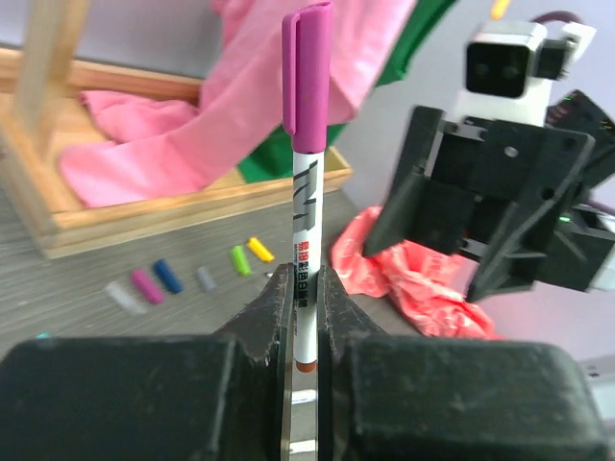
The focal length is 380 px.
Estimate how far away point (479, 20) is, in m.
0.654
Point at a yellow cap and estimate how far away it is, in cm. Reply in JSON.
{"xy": [255, 245], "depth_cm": 52.2}
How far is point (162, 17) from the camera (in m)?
0.610
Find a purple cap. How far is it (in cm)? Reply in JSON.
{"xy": [306, 28], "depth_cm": 9.7}
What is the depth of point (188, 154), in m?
0.478
